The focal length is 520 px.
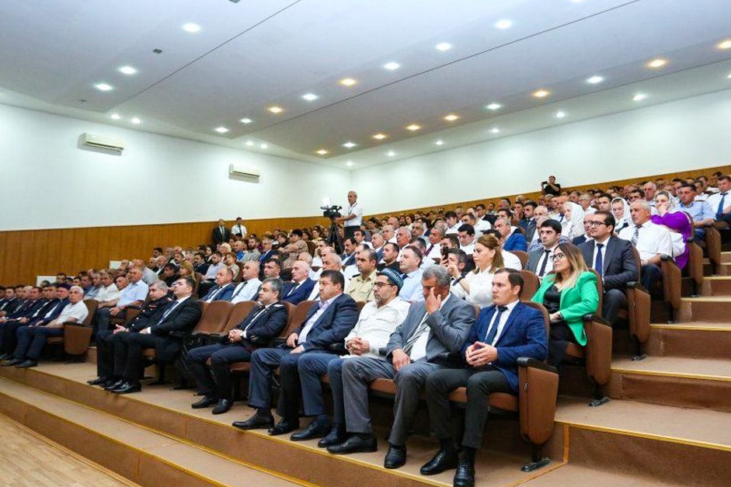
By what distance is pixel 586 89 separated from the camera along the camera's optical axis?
6.55 metres

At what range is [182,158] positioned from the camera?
30.3 ft

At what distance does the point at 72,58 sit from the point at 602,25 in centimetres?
535

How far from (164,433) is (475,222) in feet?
11.7

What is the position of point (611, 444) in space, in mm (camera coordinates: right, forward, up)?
(848, 1775, -691)

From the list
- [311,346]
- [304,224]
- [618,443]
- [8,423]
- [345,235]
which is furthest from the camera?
[304,224]

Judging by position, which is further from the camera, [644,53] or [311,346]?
[644,53]

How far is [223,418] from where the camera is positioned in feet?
9.30

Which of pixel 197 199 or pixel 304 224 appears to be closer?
pixel 197 199

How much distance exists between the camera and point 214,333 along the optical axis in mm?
3412

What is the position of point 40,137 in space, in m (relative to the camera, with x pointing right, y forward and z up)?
(-4.71, 7.69, 1.54)

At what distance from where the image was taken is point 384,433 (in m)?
2.43

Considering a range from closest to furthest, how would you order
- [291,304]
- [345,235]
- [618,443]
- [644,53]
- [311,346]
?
[618,443] → [311,346] → [291,304] → [644,53] → [345,235]

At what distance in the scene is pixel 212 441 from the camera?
2717mm

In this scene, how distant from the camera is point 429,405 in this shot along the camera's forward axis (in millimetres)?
1920

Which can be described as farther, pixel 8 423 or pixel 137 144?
pixel 137 144

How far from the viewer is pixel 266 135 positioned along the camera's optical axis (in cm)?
866

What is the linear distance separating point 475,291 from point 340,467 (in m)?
1.12

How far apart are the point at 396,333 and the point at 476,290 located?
54 cm

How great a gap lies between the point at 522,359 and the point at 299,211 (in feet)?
31.0

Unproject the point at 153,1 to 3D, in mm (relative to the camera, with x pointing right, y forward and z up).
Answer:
(-1772, 4373, 2026)

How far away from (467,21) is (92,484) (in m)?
4.41

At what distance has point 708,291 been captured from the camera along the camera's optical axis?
307 cm
